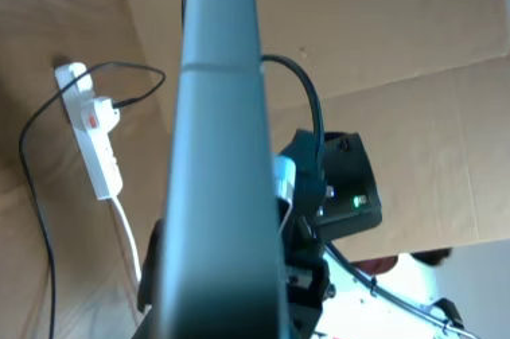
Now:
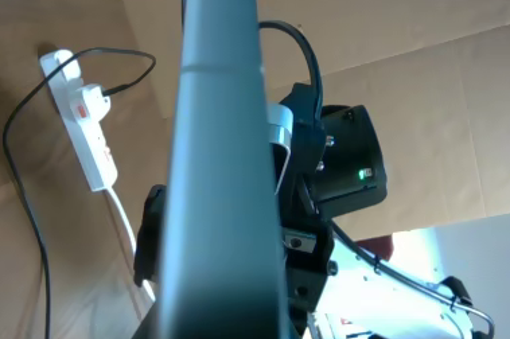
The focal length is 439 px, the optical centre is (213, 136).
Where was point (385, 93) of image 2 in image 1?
[383, 117]
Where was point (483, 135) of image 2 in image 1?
[478, 162]
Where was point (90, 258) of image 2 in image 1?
[93, 264]
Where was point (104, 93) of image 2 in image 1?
[114, 105]
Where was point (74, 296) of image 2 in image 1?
[77, 299]
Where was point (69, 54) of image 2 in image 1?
[83, 68]
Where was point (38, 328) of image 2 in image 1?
[42, 328]
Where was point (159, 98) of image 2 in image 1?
[164, 114]
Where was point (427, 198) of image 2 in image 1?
[422, 222]
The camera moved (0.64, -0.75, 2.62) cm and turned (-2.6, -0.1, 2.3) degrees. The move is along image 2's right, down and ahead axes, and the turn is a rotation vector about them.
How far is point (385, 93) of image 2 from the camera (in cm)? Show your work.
Match in image 1: (383, 117)
Lens distortion: small
With the camera's turn undone = (383, 117) rotated by (2.6, 0.1, -2.3) degrees = (383, 90)
Disparity in y = 90 - 93 = -3 px, too small to triangulate
Depth: about 94.3 cm
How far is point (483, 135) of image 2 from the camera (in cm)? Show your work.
Match in image 1: (478, 162)
Lens distortion: small
With the camera's turn undone = (478, 162) rotated by (2.6, 0.1, -2.3) degrees = (479, 131)
Disparity in x = 479 - 483 = -4 px, too small to triangulate
Depth: about 93.1 cm
